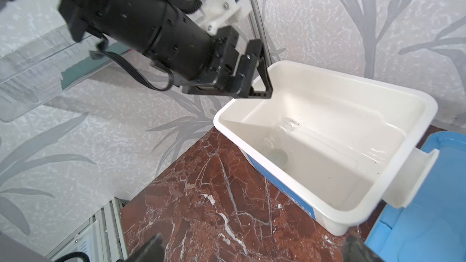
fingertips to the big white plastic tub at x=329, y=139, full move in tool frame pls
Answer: right by 20.9 cm; down by 13.1 cm; forward by 36.2 cm
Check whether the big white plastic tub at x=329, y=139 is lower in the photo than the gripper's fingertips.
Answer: no
